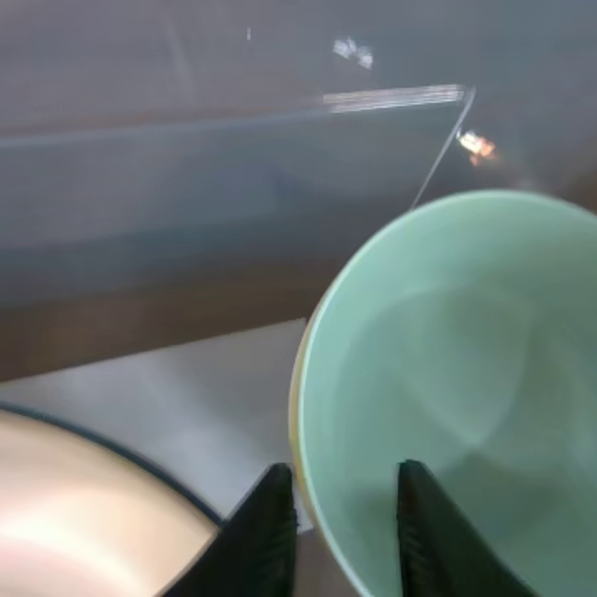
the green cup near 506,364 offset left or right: right by 2.2 inches
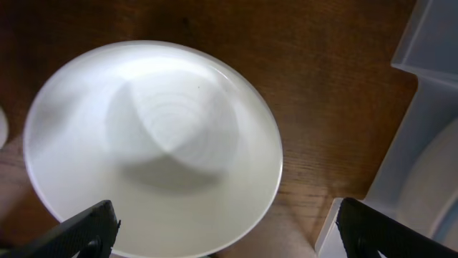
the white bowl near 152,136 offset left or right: left by 2.0 inches
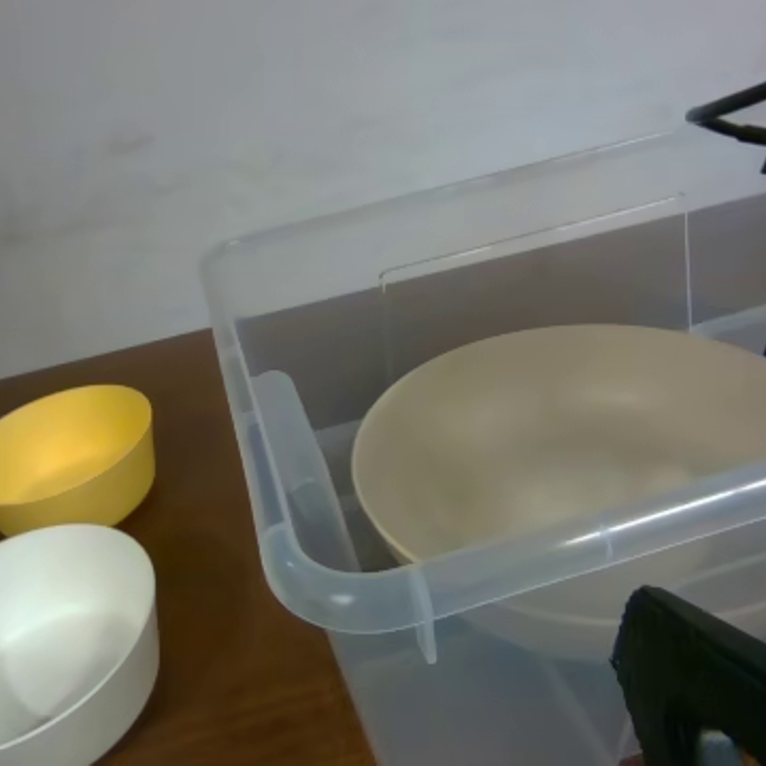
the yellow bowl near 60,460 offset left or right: left by 6.0 inches
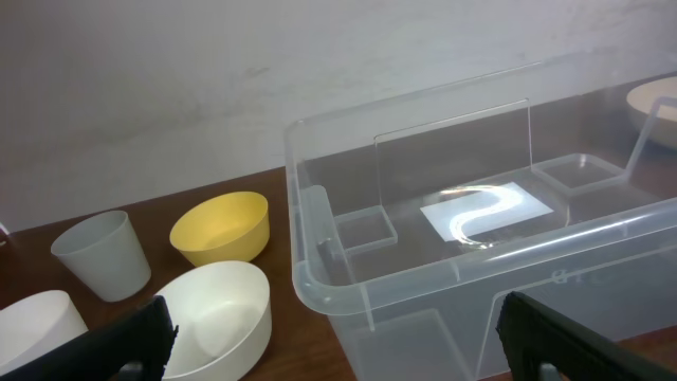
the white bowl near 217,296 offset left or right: left by 4.8 inches
